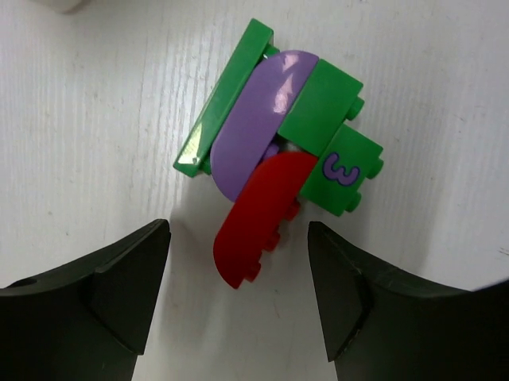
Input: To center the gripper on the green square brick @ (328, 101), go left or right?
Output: right
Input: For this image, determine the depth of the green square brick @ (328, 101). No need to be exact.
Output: 12cm
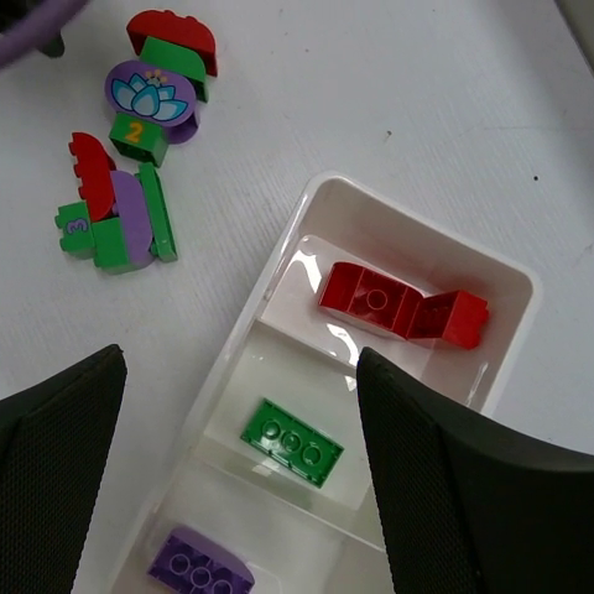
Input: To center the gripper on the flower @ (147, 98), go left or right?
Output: left
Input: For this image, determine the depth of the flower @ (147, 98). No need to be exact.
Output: 33cm
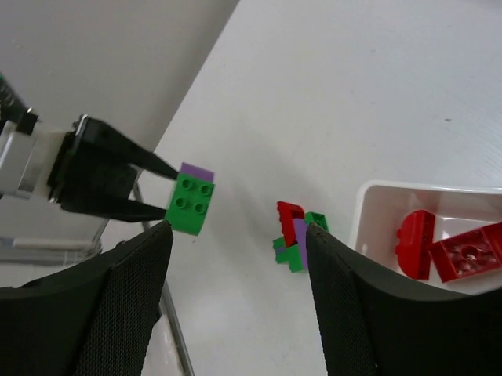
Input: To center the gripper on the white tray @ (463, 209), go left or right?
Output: right
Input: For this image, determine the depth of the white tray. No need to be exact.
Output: 25cm
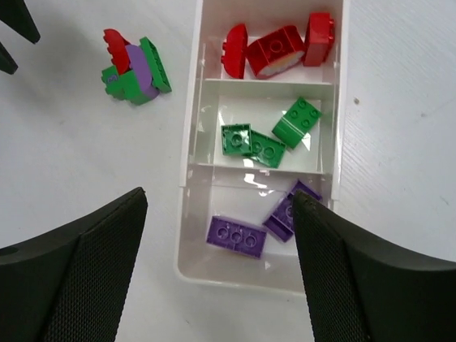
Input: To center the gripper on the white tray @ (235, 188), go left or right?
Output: right
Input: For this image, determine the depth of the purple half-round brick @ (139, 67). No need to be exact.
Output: 38cm
